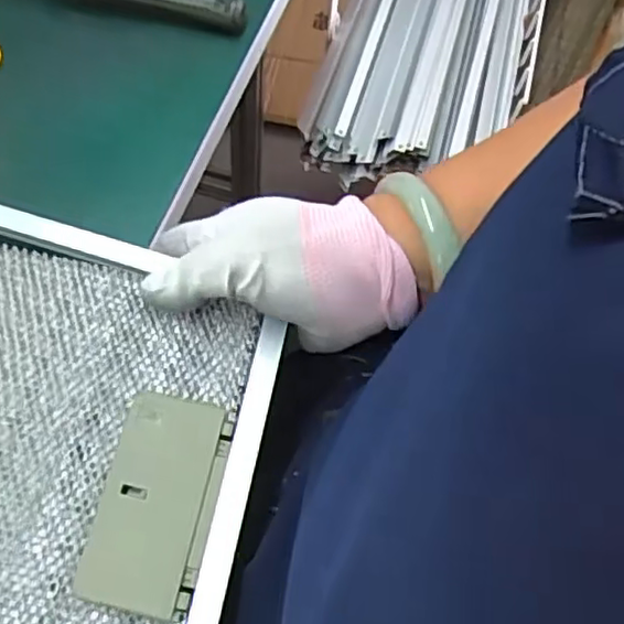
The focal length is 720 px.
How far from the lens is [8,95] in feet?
1.35

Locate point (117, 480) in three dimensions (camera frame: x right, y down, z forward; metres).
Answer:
(-0.081, 0.070, 0.299)

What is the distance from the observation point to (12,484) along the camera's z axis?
0.984 ft

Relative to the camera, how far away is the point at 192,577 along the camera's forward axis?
0.950 ft

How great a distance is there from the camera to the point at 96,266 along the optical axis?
1.125ft

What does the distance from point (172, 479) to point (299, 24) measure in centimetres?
129.4

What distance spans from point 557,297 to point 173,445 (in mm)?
187

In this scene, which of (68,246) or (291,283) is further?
(68,246)

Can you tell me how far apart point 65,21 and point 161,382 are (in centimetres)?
26.1

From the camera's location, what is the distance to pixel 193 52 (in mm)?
444

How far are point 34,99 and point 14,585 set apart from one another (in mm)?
274

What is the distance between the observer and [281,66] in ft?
4.62

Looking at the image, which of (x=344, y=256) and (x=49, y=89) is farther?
(x=49, y=89)

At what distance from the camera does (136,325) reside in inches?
13.23

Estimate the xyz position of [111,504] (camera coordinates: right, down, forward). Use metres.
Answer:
(-0.082, 0.078, 0.295)

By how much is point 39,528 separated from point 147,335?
9.4 cm

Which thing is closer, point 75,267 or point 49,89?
point 75,267

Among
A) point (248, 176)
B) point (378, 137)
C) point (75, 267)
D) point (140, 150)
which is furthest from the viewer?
point (248, 176)

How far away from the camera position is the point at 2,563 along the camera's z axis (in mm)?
287

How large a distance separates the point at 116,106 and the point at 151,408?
0.20 metres

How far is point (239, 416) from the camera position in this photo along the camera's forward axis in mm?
319

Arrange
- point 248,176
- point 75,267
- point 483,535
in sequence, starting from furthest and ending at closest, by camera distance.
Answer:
point 248,176 > point 75,267 > point 483,535

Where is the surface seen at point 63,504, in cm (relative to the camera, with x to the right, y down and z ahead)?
(-10.3, 8.0, 29.9)
